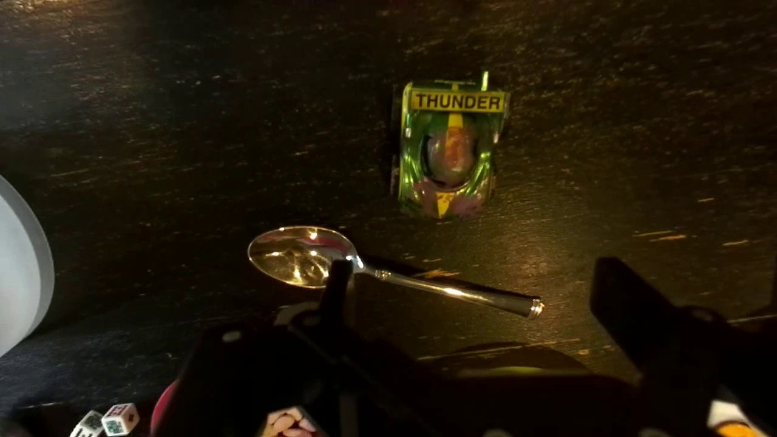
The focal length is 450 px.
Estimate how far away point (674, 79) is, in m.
0.258
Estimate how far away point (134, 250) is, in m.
0.295
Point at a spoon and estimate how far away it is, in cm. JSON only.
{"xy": [295, 252], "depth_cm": 27.5}
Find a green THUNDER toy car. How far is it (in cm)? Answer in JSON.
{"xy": [449, 114], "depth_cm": 23.0}
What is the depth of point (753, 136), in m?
0.268
